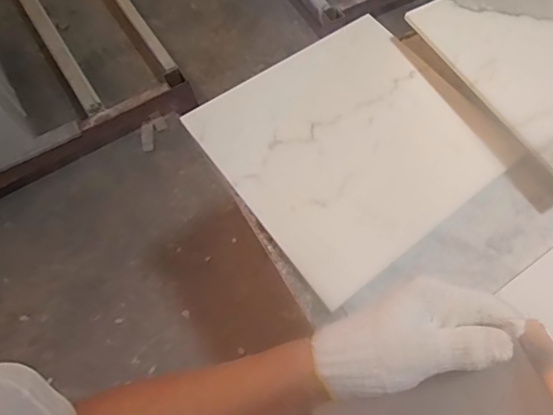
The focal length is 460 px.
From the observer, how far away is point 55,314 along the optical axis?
1360 millimetres

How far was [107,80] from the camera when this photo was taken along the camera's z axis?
1690mm

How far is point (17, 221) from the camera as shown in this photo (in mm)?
1474

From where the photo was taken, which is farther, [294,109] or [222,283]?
[222,283]

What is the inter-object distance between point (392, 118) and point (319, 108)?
0.092 m

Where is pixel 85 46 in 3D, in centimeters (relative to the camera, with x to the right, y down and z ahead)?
(-58.4, -51.2, 158.1)

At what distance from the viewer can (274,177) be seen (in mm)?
545

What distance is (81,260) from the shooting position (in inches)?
55.63

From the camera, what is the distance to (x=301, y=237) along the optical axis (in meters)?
0.514

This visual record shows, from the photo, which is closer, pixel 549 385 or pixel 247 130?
pixel 549 385

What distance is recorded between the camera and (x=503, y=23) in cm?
53.4

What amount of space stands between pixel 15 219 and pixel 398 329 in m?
1.425

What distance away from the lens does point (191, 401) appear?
13.07 inches

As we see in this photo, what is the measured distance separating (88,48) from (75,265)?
26.87 inches

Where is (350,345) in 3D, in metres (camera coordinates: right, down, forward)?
(0.049, 0.087, 0.296)

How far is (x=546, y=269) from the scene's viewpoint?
1.515 ft

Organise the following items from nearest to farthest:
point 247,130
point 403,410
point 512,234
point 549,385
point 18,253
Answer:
point 549,385 → point 403,410 → point 512,234 → point 247,130 → point 18,253

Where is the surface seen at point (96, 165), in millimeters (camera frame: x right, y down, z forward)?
(-518, -131, 1520)

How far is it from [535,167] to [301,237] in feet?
0.942

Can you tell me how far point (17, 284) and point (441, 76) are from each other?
1.239 metres

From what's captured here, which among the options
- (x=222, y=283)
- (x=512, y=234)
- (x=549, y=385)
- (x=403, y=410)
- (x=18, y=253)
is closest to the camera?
(x=549, y=385)

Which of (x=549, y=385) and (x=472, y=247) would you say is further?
(x=472, y=247)

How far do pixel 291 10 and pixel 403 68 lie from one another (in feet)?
4.177
